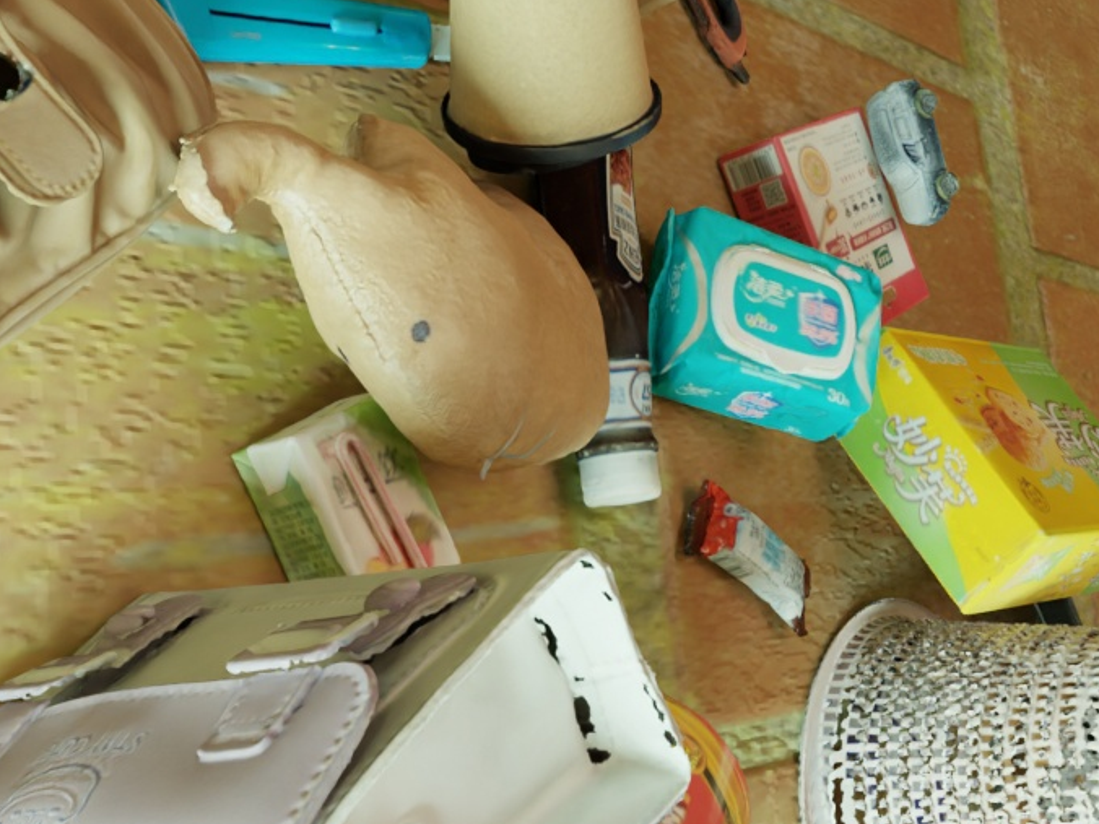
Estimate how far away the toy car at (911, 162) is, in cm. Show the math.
Opposite edges: (895, 82), (930, 225)
Physical size ≈ 8.9 cm
Apparent size = √((930 − 895)² + (225 − 82)²) = 147 px
Focal length ≈ 1490 px
Distance from the camera = focal length × physical size ÷ apparent size = 1490 × 8.9 ÷ 147 = 90.2 cm
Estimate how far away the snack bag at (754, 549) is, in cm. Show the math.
Opposite edges: (687, 509), (807, 595)
Physical size ≈ 7.6 cm
Apparent size = √((807 − 687)² + (595 − 509)²) = 148 px
Distance from the camera = focal length × physical size ÷ apparent size = 1490 × 7.6 ÷ 148 = 76.5 cm
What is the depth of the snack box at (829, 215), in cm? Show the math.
Opposite edges: (811, 123), (886, 322)
Physical size ≈ 12.6 cm
Apparent size = √((886 − 811)² + (322 − 123)²) = 213 px
Distance from the camera = focal length × physical size ÷ apparent size = 1490 × 12.6 ÷ 213 = 88.1 cm
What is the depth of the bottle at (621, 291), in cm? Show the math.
Opposite edges: (580, 164), (621, 507)
Physical size ≈ 16.0 cm
Apparent size = √((621 − 580)² + (507 − 164)²) = 345 px
Distance from the camera = focal length × physical size ÷ apparent size = 1490 × 16.0 ÷ 345 = 69.1 cm
